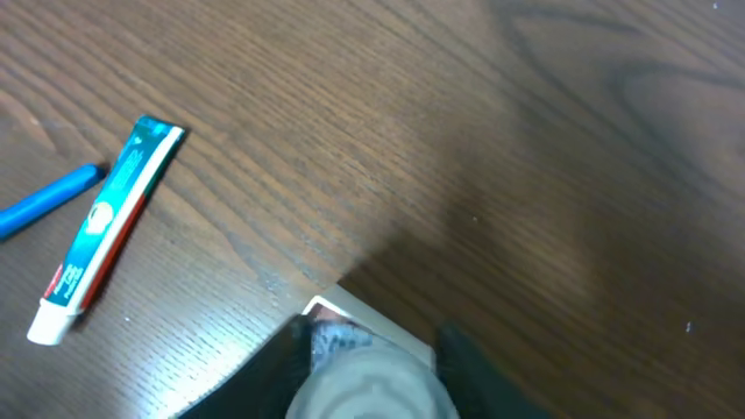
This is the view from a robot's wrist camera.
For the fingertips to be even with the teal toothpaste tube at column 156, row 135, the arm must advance 17 cm.
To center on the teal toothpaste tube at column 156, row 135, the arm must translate left.
